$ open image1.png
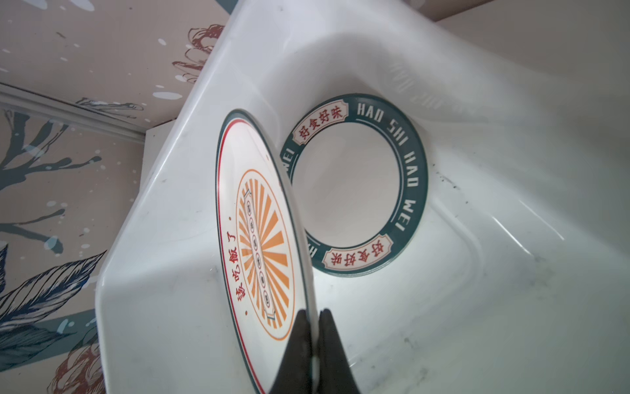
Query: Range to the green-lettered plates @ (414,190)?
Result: 19.5 centimetres
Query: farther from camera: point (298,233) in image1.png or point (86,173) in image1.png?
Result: point (86,173) in image1.png
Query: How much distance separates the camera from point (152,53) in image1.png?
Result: 34.8 centimetres
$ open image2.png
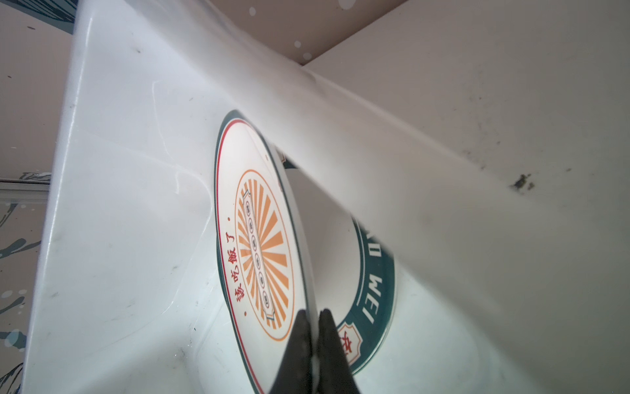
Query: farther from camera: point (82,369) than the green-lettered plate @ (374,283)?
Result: yes
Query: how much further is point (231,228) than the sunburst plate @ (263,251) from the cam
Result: 4.7 centimetres
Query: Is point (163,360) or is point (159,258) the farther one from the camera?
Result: point (163,360)
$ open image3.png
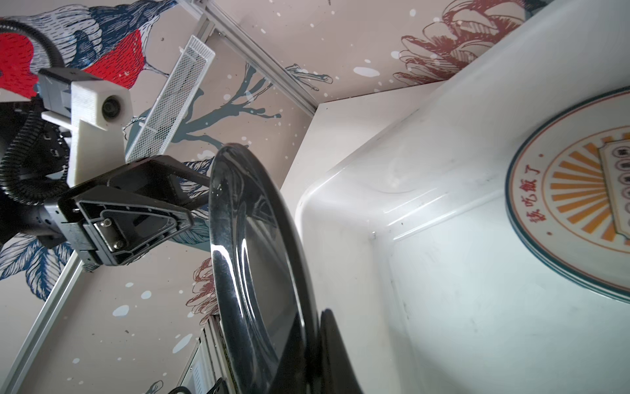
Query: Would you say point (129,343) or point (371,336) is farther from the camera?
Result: point (129,343)
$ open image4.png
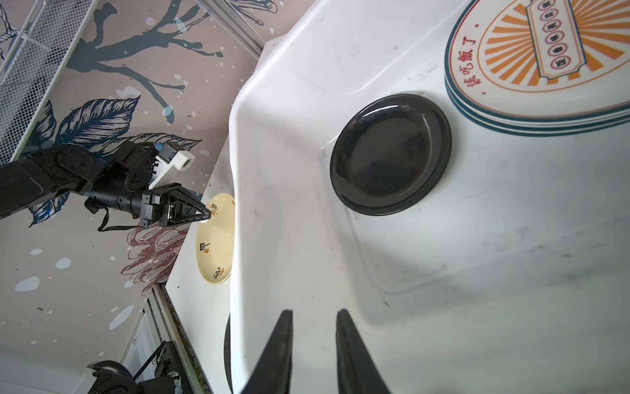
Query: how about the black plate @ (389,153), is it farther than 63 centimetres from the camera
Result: no
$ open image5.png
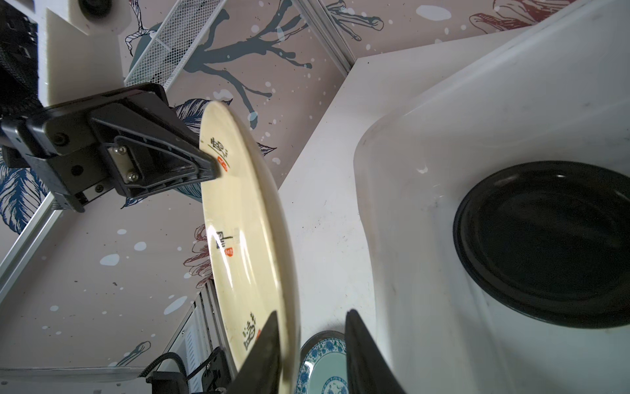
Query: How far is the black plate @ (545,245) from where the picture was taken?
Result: 21.6 centimetres
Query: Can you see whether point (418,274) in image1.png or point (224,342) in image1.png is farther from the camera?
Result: point (224,342) in image1.png
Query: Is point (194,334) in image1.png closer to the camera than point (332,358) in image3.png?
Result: no
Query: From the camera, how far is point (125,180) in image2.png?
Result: 15.7 centimetres
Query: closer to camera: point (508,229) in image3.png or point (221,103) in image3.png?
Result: point (508,229) in image3.png
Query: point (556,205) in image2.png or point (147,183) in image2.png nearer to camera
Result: point (556,205) in image2.png
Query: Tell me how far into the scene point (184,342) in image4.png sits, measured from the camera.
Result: 46.8 centimetres
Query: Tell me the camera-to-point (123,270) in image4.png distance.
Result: 58.4 centimetres
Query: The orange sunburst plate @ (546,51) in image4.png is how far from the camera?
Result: 19.5 centimetres
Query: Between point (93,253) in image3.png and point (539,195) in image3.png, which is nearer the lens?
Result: point (93,253) in image3.png
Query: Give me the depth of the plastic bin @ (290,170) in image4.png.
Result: 30.5 centimetres
